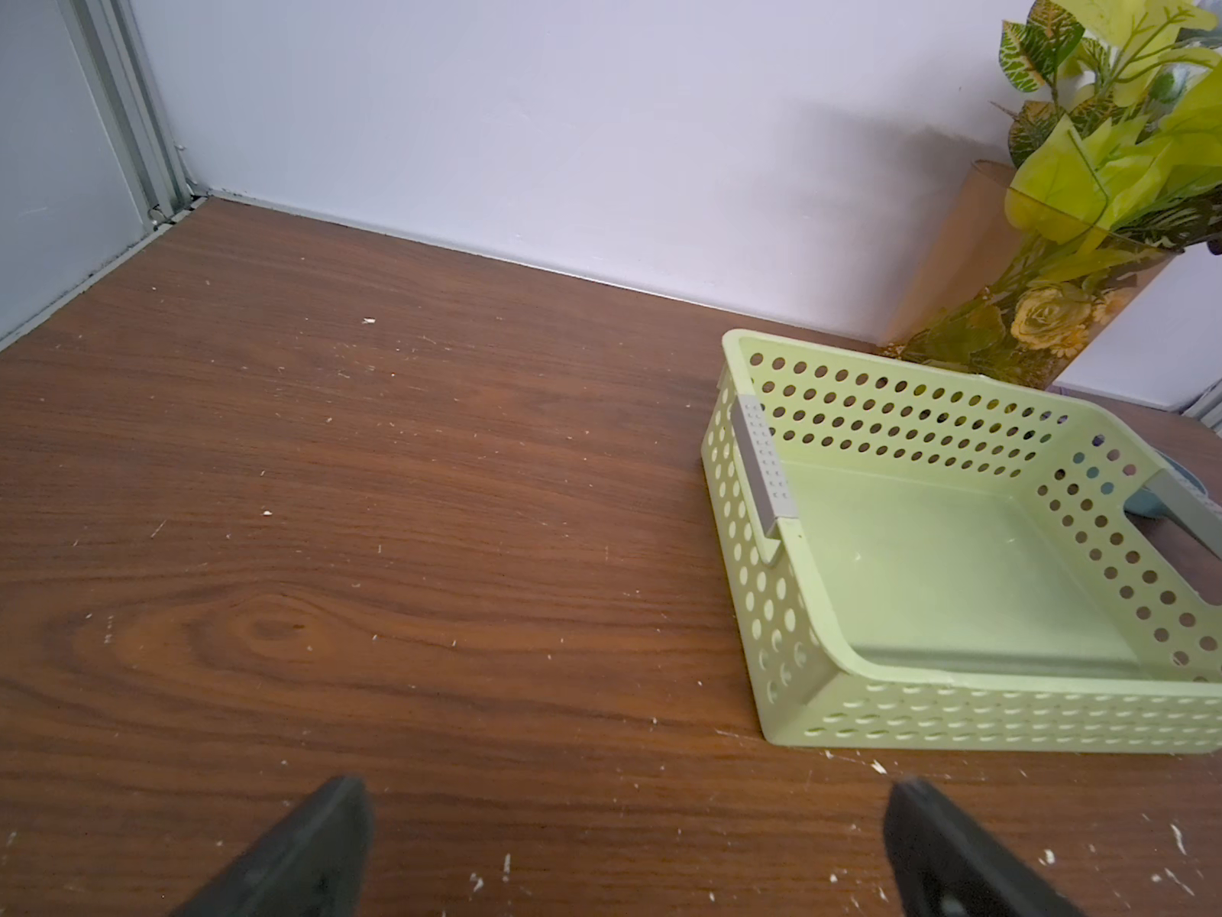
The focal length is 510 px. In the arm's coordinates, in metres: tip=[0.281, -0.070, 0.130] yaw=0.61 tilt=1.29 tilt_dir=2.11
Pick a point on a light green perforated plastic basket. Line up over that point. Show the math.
Light green perforated plastic basket: at (962, 606)
Going straight down, the gripper lands at: (544, 914)
Offset right in the picture ≈ 0.240 m
Offset up in the picture ≈ 0.150 m
Picture right, in the arm's axes = (cos(yaw), sin(yaw)) = (cos(0.61), sin(0.61)) = (0.820, 0.573)
Picture up, in the arm's axes = (-sin(yaw), cos(yaw)) = (-0.573, 0.820)
Move = offset right × picture right + offset up × picture up = 0.240 × (0.820, 0.573) + 0.150 × (-0.573, 0.820) = (0.111, 0.261) m
New position = tip + move = (0.281, -0.070) + (0.111, 0.261) = (0.392, 0.191) m
Length of the move = √(0.111² + 0.261²) = 0.284 m
Lined up to begin with (within 0.02 m)? 0.284 ≥ 0.02, so no
